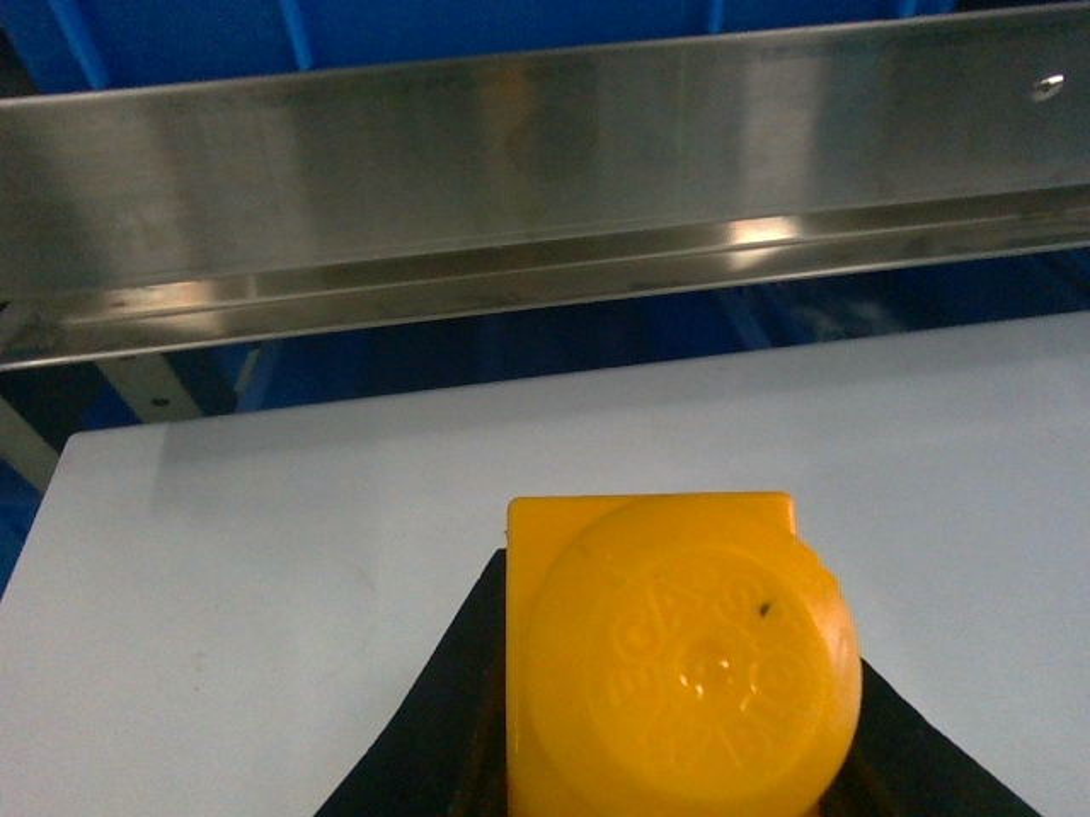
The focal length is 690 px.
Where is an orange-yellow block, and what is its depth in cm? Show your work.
Location: (683, 651)
Edge pixels: (506, 655), (857, 655)
Apparent span = 857 − 506 = 351 px
Physical span ≈ 3.3 cm
Distance = focal length × physical span ÷ apparent span = 690 × 3.3 ÷ 351 = 6.5 cm
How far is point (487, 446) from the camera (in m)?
0.34
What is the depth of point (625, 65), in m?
0.23
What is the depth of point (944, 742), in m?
0.07
